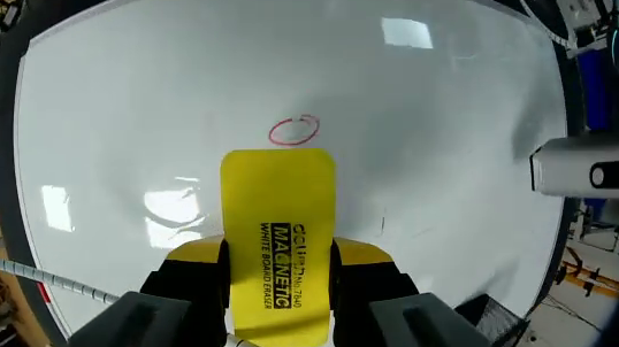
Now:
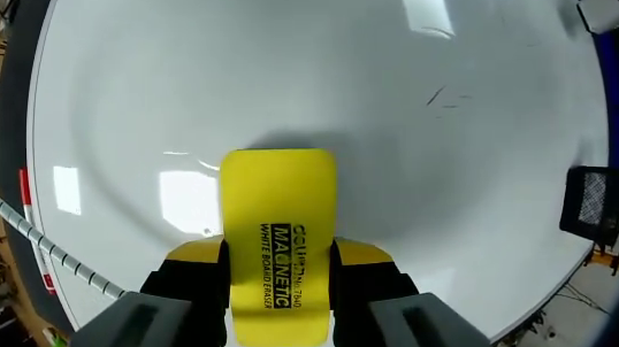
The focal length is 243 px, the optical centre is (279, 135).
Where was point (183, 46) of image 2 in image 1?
[114, 264]
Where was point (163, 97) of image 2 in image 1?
[115, 286]
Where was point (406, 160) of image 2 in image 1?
hidden
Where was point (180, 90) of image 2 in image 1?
[121, 286]
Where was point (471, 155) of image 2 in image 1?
hidden
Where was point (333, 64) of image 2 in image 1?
hidden
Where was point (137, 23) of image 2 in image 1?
[83, 236]
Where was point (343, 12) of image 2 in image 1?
hidden
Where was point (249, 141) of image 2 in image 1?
hidden
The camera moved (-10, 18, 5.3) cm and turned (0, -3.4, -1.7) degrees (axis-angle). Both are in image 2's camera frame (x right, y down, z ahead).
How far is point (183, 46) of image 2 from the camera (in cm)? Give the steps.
In image 1: (114, 264)
Lens distortion: too large to triangulate
Depth ~ 13.4 cm
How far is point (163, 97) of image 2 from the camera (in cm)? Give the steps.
In image 1: (115, 286)
Lens distortion: too large to triangulate
Depth ~ 13.3 cm
